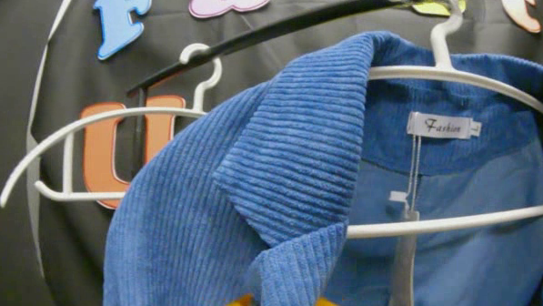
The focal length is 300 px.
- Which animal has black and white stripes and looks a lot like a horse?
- That would be the zebra.
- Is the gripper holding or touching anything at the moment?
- Nothing that can be seen
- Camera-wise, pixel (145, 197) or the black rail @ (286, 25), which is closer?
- Pixel (145, 197).
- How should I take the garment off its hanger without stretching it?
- Ease one shoulder off at a time
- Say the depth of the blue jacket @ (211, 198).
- 13.2 centimeters.
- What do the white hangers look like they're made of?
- They appear to be made of plastic.
